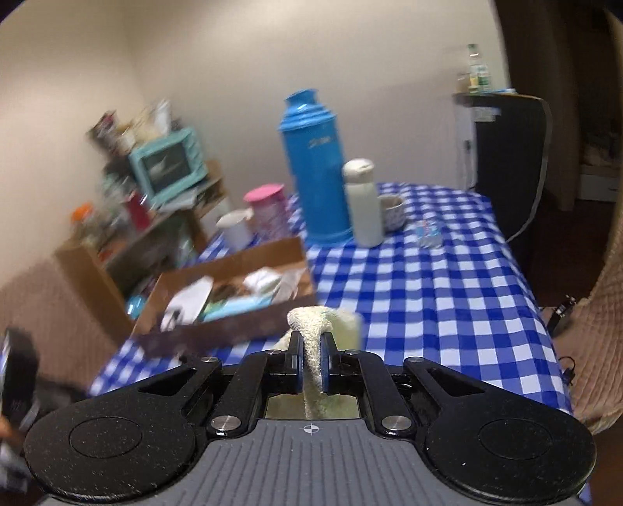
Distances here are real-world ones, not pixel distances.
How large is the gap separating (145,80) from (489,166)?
181.6 centimetres

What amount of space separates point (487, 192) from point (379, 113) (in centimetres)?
58.4

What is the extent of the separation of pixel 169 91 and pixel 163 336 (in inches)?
58.22

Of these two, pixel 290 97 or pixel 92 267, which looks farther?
pixel 92 267

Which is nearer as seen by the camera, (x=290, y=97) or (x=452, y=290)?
(x=452, y=290)

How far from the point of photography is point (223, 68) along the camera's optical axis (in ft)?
3.760

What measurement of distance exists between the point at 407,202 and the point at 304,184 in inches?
13.36

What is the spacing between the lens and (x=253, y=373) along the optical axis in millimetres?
82

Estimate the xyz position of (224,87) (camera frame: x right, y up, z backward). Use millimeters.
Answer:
(-432, 912, -1207)

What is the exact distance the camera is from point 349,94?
1111mm

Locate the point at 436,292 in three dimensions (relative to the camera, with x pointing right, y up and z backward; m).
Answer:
(0.217, -0.039, -0.467)

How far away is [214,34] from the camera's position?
1.044m

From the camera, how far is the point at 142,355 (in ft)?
1.609

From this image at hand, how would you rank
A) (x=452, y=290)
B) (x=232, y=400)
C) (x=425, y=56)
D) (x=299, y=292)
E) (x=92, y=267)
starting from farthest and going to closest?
(x=425, y=56), (x=92, y=267), (x=299, y=292), (x=452, y=290), (x=232, y=400)

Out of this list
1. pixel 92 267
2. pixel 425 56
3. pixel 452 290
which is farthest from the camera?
pixel 425 56

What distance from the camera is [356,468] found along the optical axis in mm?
44

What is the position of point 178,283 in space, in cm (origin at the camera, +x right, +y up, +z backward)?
(-30.8, -3.2, -63.0)

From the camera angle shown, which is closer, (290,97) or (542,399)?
(542,399)

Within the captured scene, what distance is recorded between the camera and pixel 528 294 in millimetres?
412

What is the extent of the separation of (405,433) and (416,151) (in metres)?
1.340

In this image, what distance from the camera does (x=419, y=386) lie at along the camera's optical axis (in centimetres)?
7.5

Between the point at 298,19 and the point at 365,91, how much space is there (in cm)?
47.0

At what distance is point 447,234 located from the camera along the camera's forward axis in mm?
608
